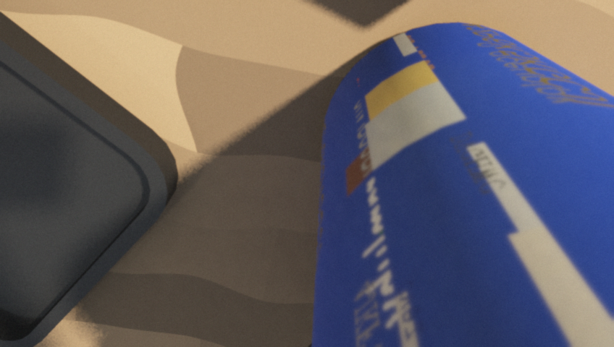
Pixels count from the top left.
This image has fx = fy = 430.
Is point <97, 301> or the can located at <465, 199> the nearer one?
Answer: Closer: the can located at <465, 199>
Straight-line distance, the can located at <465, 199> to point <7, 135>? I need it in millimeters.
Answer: Best guess: 141 millimeters.
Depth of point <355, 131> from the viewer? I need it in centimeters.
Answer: Somewhere near 8.2 centimeters.
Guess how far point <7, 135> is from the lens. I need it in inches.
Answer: It's about 5.3 inches away.
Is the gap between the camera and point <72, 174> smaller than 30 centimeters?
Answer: yes
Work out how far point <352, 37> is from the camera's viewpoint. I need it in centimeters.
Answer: Close to 11.7 centimeters.
